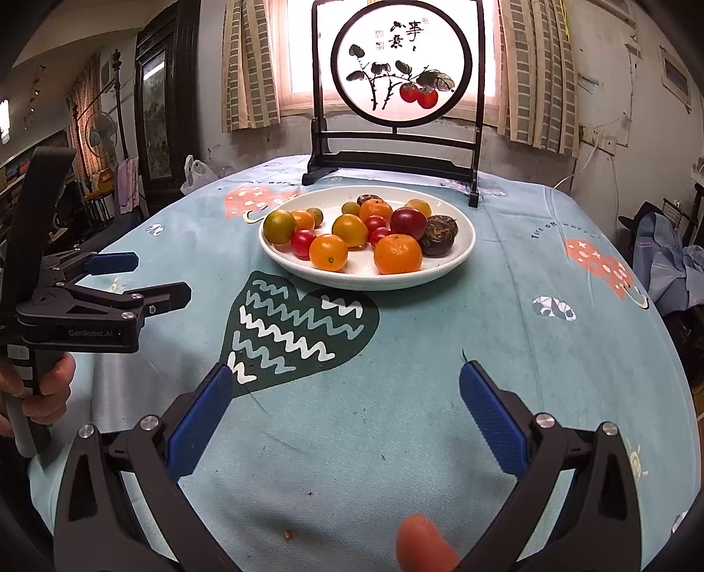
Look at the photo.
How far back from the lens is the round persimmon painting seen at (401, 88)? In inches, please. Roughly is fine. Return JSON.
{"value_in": 17}
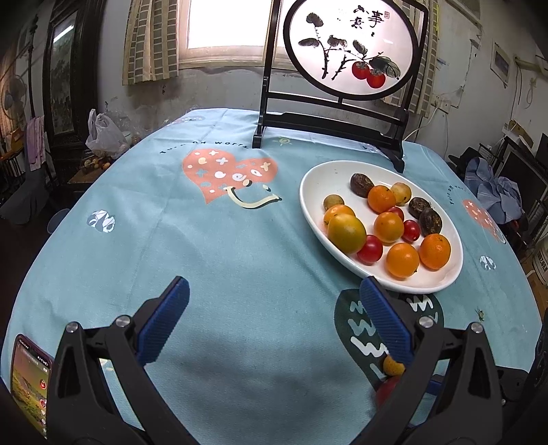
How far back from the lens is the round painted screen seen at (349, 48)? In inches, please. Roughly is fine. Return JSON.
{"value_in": 13}
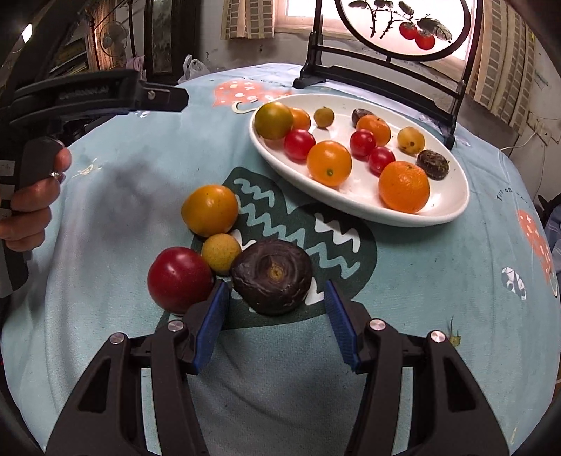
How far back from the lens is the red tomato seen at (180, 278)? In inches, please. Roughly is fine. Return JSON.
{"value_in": 4}
